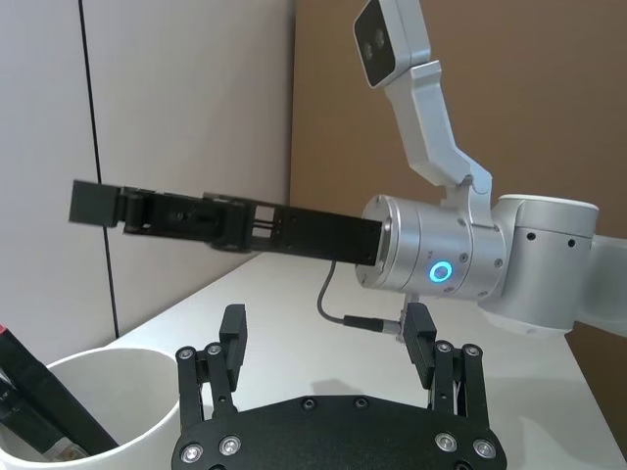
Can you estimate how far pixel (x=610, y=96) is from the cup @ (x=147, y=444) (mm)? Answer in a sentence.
The distance is about 730 mm.
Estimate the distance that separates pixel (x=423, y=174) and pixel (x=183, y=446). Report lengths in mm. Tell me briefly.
Around 202 mm.
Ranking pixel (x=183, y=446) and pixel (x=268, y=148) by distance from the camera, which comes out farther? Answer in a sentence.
Pixel (x=268, y=148) is more distant.
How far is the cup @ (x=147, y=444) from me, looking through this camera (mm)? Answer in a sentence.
It's about 178 mm away.
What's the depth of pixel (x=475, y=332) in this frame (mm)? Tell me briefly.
Estimated at 522 mm.
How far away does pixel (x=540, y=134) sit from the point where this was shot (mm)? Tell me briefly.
Somewhere near 622 mm.
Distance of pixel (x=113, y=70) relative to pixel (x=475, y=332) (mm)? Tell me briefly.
Somewhere around 541 mm.
